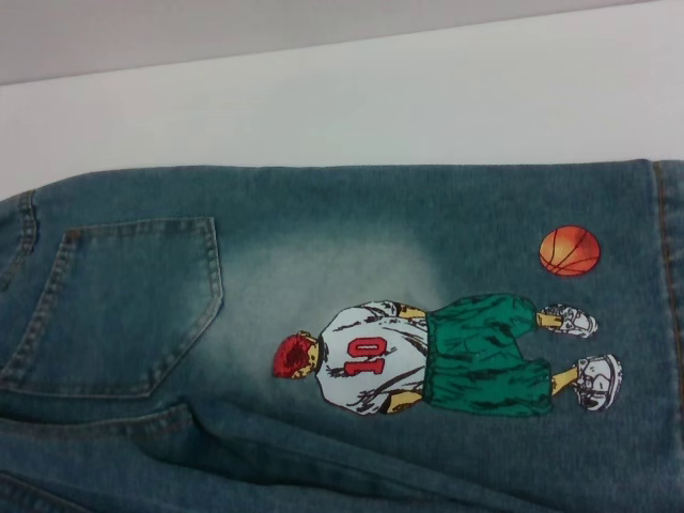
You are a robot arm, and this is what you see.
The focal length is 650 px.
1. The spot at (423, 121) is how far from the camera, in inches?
approximately 15.9 inches
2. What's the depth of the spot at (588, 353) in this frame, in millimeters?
approximately 291 millimeters
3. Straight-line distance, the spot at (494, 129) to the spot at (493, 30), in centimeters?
approximately 8.8 centimeters
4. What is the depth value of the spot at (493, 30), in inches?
approximately 16.9 inches
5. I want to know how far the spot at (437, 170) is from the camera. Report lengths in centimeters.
approximately 37.6 centimeters
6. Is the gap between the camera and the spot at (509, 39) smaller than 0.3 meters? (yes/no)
no
